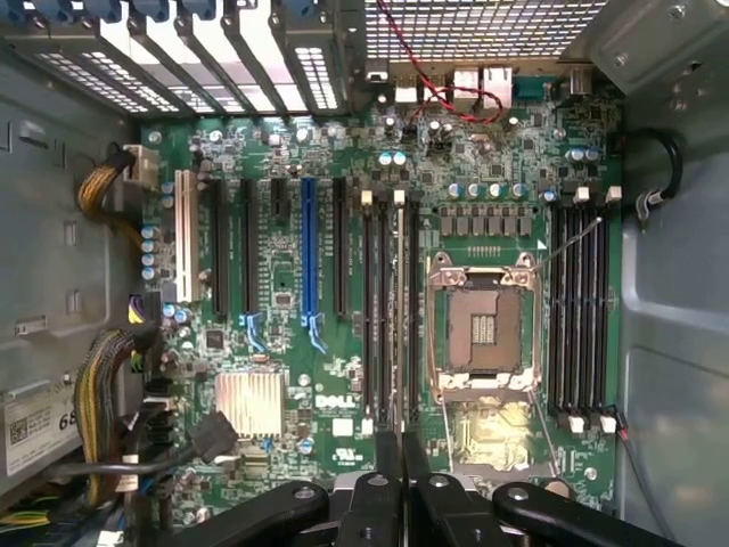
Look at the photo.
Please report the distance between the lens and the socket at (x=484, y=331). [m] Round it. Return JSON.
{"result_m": 0.30}

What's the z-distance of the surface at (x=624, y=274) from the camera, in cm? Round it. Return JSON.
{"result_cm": 30}

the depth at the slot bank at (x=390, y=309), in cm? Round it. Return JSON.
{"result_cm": 30}

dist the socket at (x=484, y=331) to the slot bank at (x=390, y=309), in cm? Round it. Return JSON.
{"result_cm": 7}

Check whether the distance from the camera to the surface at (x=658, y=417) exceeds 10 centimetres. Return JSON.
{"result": true}

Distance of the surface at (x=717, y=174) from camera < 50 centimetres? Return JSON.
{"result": true}

